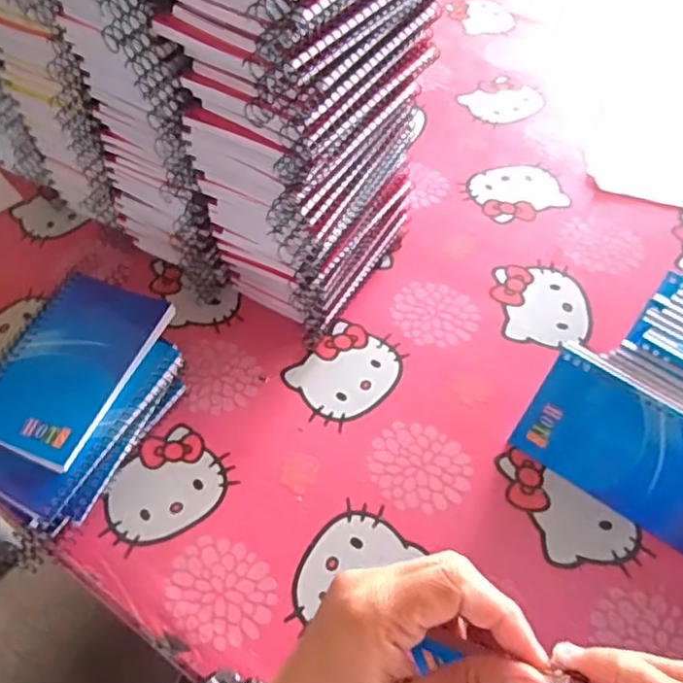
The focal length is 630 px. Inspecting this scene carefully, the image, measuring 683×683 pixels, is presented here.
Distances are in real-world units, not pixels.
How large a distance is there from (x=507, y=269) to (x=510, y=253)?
0.063 ft

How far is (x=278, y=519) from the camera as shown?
40.9cm

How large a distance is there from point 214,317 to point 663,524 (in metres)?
0.34

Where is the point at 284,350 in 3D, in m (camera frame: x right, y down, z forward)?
(-0.046, 0.007, 0.482)

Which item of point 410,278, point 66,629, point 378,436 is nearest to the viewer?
point 378,436

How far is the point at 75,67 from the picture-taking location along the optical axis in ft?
1.32

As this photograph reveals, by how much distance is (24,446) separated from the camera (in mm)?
362

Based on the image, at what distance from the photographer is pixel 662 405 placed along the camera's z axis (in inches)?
15.13

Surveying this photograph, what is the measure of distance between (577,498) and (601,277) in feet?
0.64

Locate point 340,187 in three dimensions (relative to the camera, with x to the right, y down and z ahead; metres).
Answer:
(-0.002, -0.096, 0.396)

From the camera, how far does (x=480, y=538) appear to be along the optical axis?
40.6 cm

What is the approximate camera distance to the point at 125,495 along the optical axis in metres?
0.41

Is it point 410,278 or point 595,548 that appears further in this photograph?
point 410,278

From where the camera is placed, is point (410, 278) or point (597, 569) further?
point (410, 278)

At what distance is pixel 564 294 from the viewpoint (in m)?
0.52

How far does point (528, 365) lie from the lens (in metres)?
0.48

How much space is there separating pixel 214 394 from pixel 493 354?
210 millimetres

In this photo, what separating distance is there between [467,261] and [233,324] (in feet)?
0.66

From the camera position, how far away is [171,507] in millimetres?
410

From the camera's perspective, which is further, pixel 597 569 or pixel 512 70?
pixel 512 70

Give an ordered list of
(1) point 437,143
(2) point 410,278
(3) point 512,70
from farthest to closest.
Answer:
(3) point 512,70, (1) point 437,143, (2) point 410,278

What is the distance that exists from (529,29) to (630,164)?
0.25m

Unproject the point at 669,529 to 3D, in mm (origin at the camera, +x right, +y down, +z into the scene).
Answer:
(195, 113, 402)
